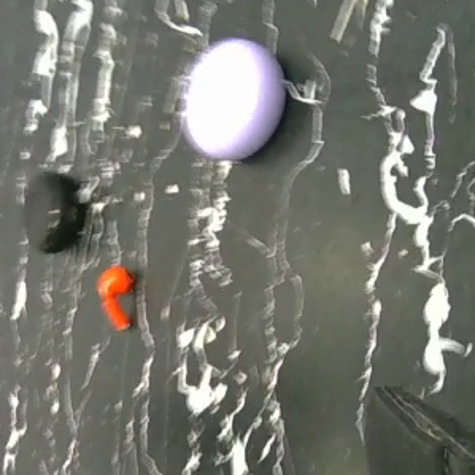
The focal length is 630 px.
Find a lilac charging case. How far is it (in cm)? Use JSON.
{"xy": [235, 94], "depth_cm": 25.1}
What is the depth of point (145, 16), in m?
0.330
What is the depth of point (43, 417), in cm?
40.0
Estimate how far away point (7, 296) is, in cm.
44.1
